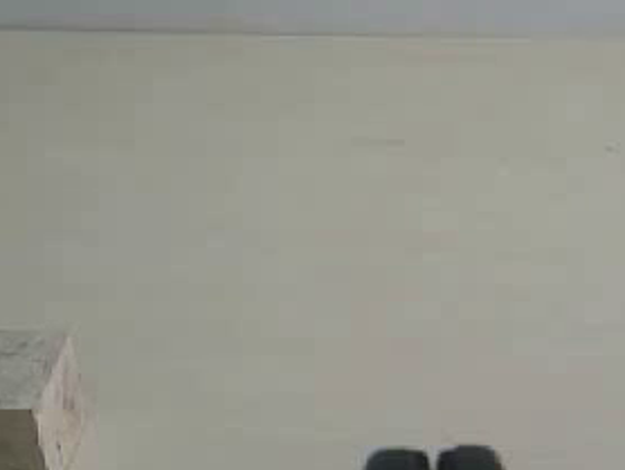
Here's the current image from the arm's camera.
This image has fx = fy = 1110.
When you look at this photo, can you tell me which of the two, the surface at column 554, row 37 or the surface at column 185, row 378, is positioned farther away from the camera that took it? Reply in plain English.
My answer is the surface at column 554, row 37.
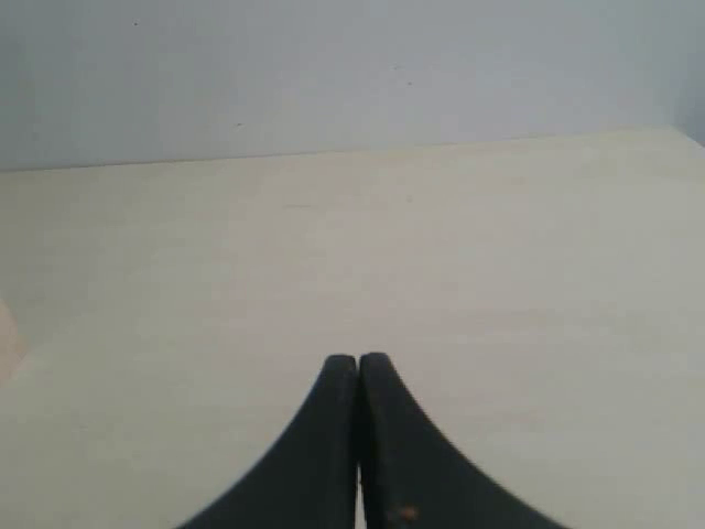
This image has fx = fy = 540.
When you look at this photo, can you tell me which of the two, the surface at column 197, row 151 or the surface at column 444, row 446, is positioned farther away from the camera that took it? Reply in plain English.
My answer is the surface at column 197, row 151.
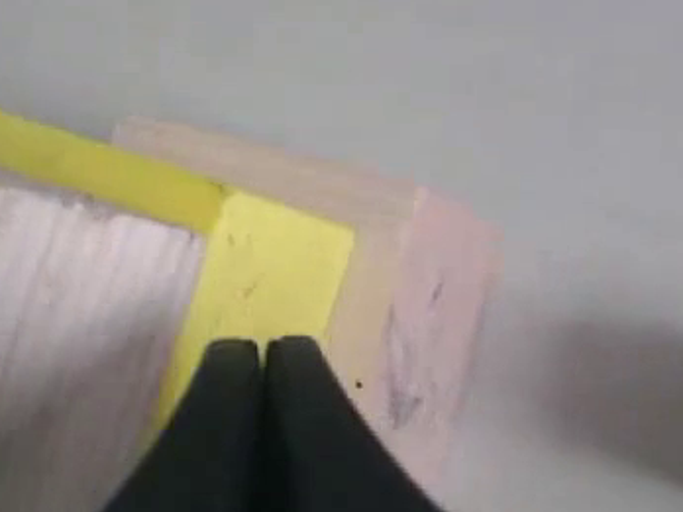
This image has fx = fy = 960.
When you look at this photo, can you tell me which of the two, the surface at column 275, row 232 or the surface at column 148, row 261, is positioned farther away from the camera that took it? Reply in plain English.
My answer is the surface at column 275, row 232.
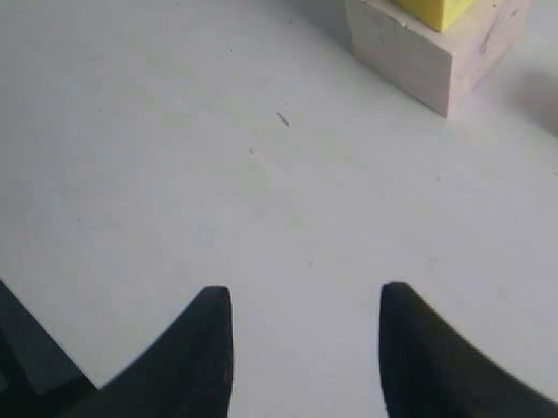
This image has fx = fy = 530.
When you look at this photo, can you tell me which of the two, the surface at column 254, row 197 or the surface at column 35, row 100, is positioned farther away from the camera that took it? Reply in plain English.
My answer is the surface at column 35, row 100.
